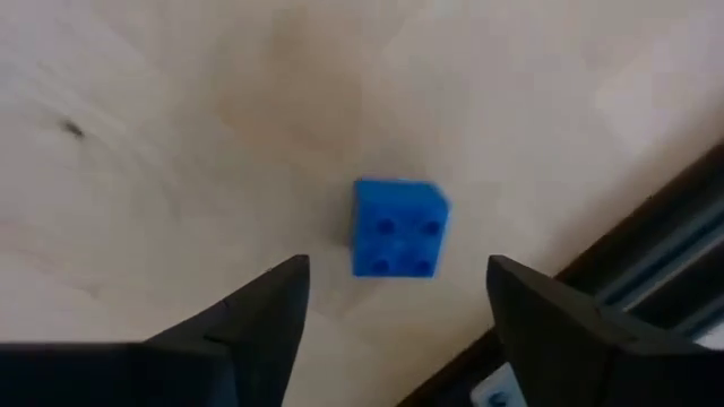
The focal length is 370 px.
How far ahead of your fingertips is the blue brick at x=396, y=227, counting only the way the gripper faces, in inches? 0.8 inches.
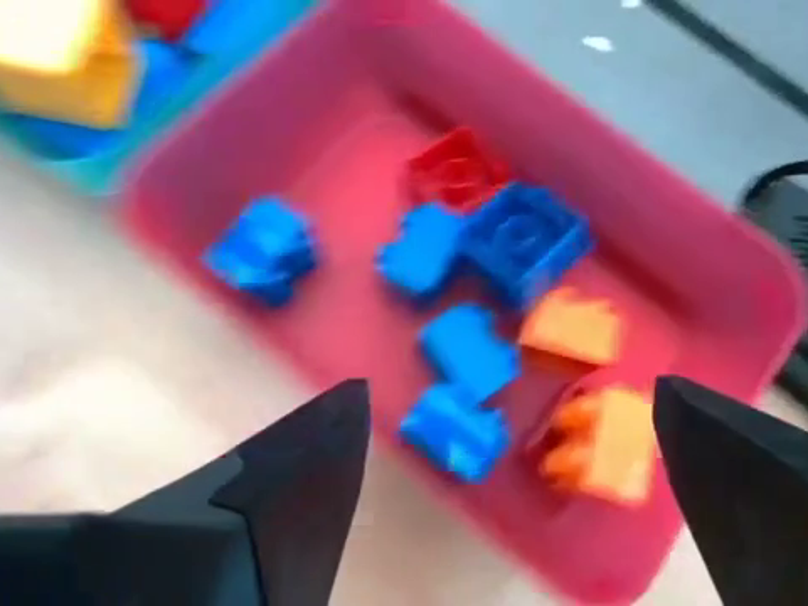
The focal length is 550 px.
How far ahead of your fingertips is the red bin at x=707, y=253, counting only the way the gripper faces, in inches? 3.4 inches.
